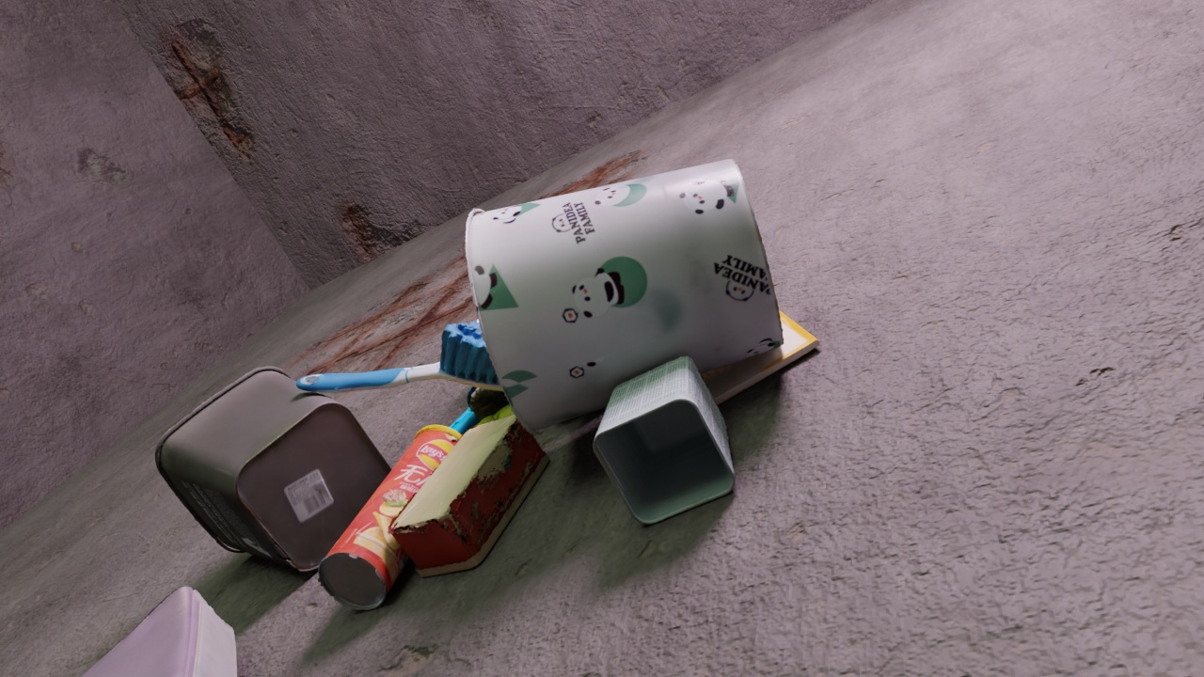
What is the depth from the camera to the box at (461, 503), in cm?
84.6
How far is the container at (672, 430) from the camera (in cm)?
71.9
